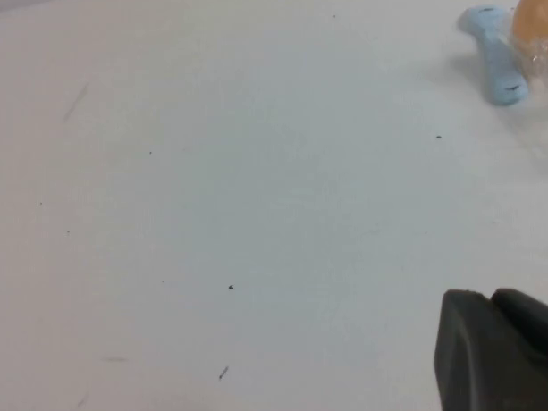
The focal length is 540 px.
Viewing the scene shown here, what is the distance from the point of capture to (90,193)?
0.391 metres

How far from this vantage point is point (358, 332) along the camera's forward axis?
0.258 meters

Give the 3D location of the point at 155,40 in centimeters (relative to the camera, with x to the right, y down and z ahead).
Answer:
(-12.2, -17.1, 57.2)

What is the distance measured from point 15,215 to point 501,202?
0.320m

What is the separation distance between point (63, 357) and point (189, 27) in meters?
0.399

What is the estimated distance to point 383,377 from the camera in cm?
23.9

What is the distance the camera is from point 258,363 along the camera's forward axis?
0.257 metres

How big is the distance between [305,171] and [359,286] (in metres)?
0.105

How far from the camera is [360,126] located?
38.2 centimetres

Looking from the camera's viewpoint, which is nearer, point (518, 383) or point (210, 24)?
point (518, 383)

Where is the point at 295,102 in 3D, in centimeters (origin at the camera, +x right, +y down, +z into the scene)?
(1.7, -8.0, 42.4)

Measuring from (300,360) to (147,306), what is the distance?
94mm

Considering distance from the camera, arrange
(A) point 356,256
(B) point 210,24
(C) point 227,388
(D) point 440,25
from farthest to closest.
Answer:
(B) point 210,24 > (D) point 440,25 > (A) point 356,256 > (C) point 227,388

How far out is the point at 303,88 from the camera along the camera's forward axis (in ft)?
1.433

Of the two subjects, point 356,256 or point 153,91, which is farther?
point 153,91

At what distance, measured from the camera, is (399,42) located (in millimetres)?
454

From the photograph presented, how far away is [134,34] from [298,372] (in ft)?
1.519

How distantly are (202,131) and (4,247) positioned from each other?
0.523 feet

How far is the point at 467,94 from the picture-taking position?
0.380 metres

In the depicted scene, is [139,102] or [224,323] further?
[139,102]

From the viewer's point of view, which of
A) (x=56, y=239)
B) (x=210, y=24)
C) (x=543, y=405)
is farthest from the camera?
(x=210, y=24)

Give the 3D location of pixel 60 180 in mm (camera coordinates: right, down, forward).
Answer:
(-160, -19, 412)

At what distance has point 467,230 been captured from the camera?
11.50 inches
